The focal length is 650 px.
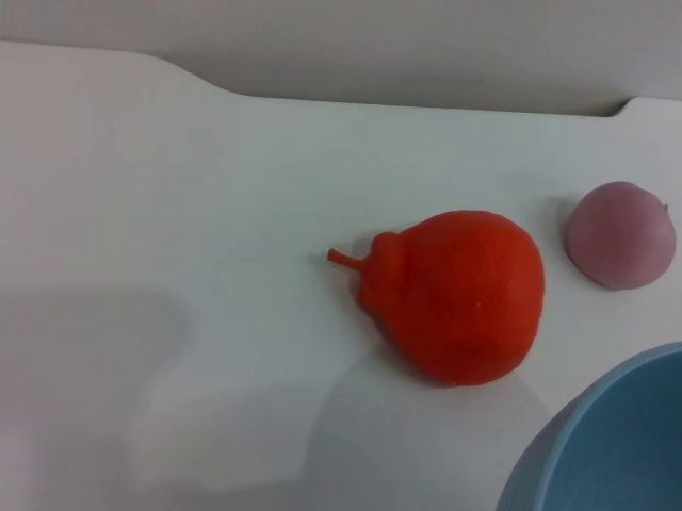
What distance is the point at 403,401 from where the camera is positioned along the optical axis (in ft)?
0.990

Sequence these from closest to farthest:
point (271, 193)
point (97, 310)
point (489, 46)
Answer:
1. point (97, 310)
2. point (271, 193)
3. point (489, 46)

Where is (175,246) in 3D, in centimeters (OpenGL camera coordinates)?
(-7.1, 0.5, -29.2)

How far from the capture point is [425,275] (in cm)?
29.3

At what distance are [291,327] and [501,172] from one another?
19.2 cm

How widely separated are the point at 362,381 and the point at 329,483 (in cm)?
4.9

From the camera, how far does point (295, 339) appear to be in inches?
11.58

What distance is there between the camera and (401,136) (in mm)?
391

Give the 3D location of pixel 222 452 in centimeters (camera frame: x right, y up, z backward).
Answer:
(-4.4, -7.7, -25.6)

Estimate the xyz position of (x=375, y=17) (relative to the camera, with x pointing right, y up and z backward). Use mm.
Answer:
(23, 132, -357)

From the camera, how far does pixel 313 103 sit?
14.69 inches

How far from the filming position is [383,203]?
35.8 cm

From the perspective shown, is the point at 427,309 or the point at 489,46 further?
the point at 489,46

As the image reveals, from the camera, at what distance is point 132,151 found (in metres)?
0.307

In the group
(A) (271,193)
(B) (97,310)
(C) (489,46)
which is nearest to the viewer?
(B) (97,310)

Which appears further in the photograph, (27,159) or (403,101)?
(403,101)

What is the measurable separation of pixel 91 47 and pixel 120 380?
0.172 m

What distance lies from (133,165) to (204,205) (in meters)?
0.037

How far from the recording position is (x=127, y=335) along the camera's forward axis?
0.263 m

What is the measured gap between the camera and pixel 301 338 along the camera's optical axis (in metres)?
0.296

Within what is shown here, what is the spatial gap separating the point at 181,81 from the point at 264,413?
17.9cm

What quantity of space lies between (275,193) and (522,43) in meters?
0.201
